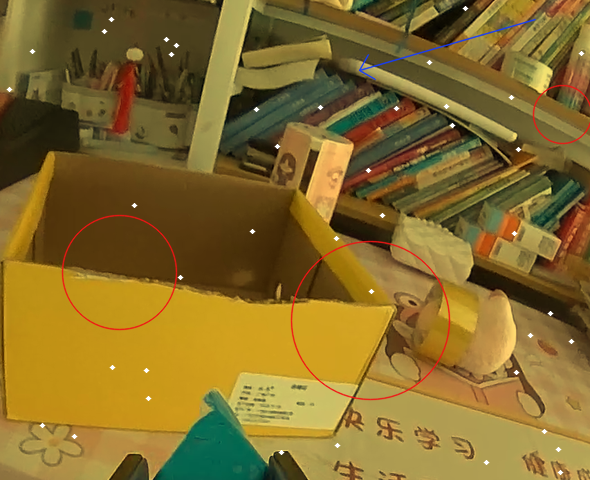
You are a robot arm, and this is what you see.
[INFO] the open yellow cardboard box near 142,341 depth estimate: 28.1 cm
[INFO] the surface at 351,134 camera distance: 84.6 cm
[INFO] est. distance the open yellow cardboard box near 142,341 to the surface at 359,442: 19.2 cm
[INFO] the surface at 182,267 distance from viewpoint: 50.2 cm
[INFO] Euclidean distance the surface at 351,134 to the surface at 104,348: 65.0 cm
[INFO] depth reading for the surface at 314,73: 82.5 cm
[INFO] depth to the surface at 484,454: 40.8 cm
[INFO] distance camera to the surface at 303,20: 82.8 cm
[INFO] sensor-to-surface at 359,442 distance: 37.2 cm
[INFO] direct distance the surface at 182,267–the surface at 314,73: 46.7 cm
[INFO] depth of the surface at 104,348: 27.5 cm
